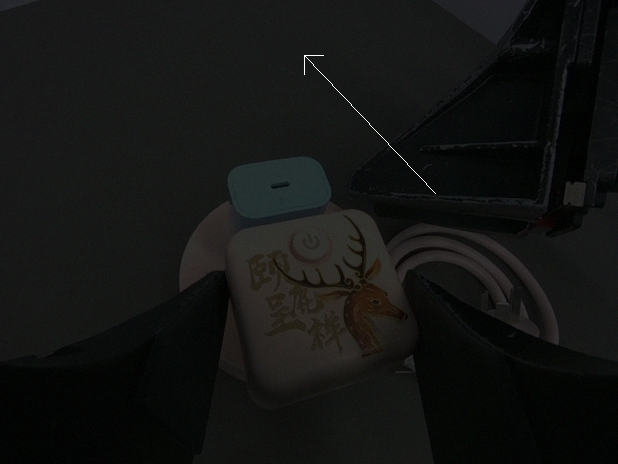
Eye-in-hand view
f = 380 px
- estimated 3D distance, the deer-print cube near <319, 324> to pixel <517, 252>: 20.2 centimetres
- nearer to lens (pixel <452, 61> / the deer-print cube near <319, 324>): the deer-print cube near <319, 324>
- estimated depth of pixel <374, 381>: 19.9 centimetres
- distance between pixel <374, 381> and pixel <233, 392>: 7.3 centimetres
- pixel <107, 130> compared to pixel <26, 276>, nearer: pixel <26, 276>
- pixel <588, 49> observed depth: 12.7 centimetres
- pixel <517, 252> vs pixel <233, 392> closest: pixel <233, 392>
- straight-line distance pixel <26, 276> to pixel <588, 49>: 26.2 centimetres
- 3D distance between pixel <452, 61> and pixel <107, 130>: 29.9 centimetres
